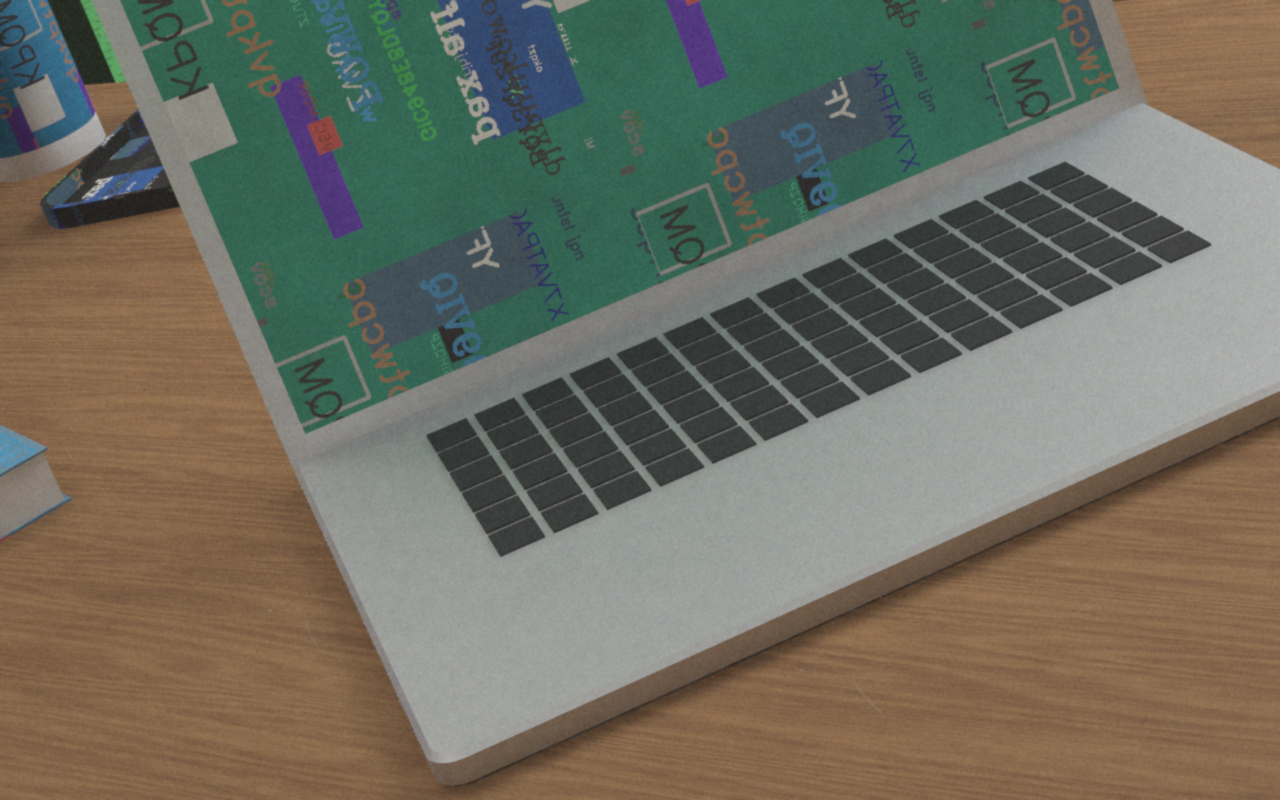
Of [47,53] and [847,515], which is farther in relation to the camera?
[47,53]

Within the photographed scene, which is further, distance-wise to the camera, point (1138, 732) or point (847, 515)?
point (847, 515)

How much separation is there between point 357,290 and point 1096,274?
26.8 centimetres

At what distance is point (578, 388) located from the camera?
0.90 m

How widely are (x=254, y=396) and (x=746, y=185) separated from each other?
228mm

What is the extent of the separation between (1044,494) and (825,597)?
2.86 inches

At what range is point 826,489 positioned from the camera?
0.78 meters

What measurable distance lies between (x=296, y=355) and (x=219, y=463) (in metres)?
0.08

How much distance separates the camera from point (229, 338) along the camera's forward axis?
108.7 cm

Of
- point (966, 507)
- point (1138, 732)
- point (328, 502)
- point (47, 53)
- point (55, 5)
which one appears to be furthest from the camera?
point (55, 5)

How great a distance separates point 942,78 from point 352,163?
22.8 cm

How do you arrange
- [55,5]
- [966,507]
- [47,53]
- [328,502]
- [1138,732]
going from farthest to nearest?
[55,5] > [47,53] > [328,502] > [966,507] > [1138,732]

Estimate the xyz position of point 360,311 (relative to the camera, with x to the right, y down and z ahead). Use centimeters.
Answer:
(-10.3, -3.3, 91.5)

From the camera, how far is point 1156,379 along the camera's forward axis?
0.77 metres

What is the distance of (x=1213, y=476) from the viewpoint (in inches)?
28.92

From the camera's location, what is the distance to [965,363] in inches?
32.34

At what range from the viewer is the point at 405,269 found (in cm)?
91.7

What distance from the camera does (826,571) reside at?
731 mm

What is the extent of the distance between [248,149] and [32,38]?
1.756ft

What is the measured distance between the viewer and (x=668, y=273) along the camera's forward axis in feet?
3.08

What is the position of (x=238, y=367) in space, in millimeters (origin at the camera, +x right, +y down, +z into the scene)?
(-170, -14, 1054)

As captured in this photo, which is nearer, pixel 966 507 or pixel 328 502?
pixel 966 507

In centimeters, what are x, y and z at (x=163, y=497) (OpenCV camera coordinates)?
(-18.4, 3.8, 95.8)
